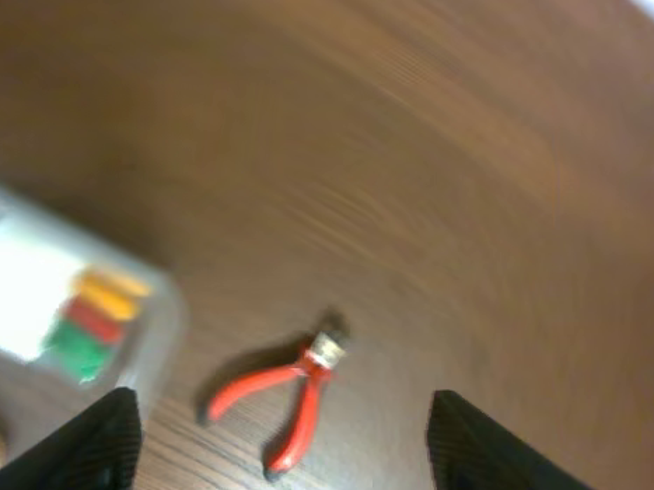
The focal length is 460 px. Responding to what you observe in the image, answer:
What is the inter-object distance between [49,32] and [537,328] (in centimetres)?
36.4

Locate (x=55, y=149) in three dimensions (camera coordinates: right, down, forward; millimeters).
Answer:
(-160, -57, 251)

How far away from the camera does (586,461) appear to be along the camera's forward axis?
0.345 m

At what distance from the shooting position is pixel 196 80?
267mm

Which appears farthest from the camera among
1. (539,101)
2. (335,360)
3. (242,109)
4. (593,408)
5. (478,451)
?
(593,408)

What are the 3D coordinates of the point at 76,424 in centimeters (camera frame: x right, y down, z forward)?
(-4.1, 3.0, 7.0)

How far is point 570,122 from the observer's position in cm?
32.4

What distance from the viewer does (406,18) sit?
0.293 metres

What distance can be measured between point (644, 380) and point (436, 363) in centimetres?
16.1

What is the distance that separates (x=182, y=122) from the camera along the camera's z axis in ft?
0.875

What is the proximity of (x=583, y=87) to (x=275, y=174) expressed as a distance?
0.218 m

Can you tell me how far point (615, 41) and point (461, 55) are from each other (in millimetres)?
111

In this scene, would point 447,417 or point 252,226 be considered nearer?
point 447,417

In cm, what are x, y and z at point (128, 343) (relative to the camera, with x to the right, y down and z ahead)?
(-12.3, 6.1, 26.8)

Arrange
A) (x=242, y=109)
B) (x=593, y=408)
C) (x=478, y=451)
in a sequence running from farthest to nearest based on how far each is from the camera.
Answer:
1. (x=593, y=408)
2. (x=242, y=109)
3. (x=478, y=451)

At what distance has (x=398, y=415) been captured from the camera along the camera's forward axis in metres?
0.311

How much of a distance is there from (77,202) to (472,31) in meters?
0.271

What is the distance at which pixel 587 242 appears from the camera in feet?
1.092

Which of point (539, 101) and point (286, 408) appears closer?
point (286, 408)

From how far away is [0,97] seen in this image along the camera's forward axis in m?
0.243

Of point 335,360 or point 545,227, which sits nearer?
point 335,360

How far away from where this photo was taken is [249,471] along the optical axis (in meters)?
0.291

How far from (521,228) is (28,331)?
1.012ft
